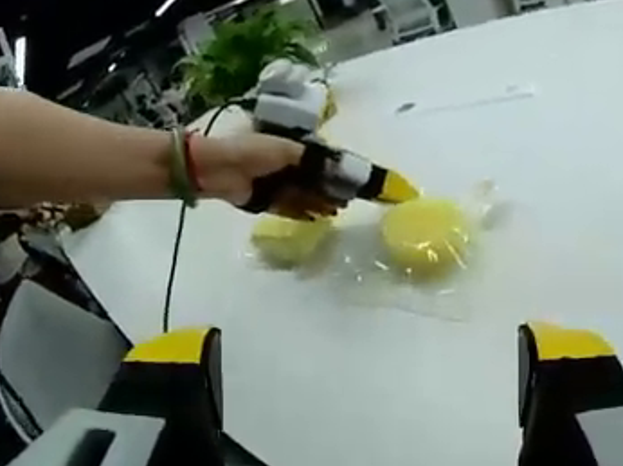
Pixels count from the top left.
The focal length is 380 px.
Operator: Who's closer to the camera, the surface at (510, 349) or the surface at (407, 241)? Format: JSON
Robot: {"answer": "surface at (510, 349)"}
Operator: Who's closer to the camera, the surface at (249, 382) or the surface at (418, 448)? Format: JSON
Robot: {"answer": "surface at (418, 448)"}
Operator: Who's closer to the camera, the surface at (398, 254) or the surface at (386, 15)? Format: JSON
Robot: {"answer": "surface at (398, 254)"}
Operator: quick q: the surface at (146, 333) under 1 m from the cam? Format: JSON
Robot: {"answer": true}
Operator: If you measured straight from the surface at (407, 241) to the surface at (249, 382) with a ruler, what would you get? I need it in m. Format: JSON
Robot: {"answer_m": 0.199}
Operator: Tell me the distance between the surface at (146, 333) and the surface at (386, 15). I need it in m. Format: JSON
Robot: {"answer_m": 3.635}
